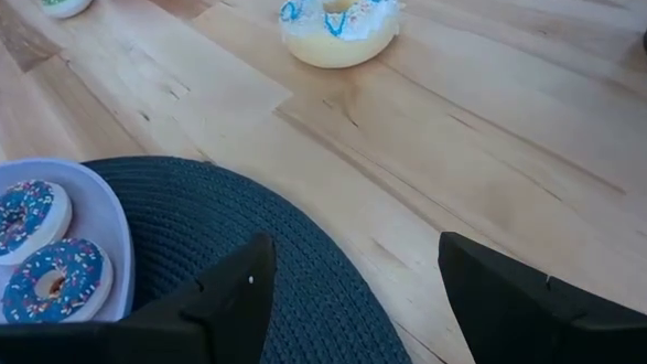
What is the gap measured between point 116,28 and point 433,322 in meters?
0.361

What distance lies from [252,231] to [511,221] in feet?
0.413

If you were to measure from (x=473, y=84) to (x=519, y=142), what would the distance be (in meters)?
0.048

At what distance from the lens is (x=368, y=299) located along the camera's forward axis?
15.7 centimetres

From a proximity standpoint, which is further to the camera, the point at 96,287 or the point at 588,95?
the point at 588,95

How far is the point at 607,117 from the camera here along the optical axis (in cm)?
18.5

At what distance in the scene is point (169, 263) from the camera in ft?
0.611

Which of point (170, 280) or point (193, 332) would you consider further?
point (170, 280)

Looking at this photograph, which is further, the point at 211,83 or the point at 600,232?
the point at 211,83

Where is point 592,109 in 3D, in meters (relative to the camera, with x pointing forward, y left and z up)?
(0.189, -0.143, 0.038)

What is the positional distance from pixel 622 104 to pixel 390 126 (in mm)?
121

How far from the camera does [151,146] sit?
0.785 feet

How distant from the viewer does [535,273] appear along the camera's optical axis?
77 mm

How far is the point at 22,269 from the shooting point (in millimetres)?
174

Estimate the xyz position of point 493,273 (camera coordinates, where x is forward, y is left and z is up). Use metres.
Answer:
(0.078, -0.037, -0.020)

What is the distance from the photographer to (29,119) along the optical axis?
0.926 feet

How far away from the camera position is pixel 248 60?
26.8 centimetres

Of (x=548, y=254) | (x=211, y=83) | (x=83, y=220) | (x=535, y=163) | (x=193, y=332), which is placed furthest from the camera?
(x=211, y=83)

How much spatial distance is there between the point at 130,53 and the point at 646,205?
361mm

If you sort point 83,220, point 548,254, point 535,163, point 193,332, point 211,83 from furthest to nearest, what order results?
1. point 211,83
2. point 83,220
3. point 535,163
4. point 548,254
5. point 193,332

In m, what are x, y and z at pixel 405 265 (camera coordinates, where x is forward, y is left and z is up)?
(0.165, -0.037, -0.038)

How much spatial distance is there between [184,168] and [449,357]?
6.79 inches

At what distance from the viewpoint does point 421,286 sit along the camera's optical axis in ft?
0.519
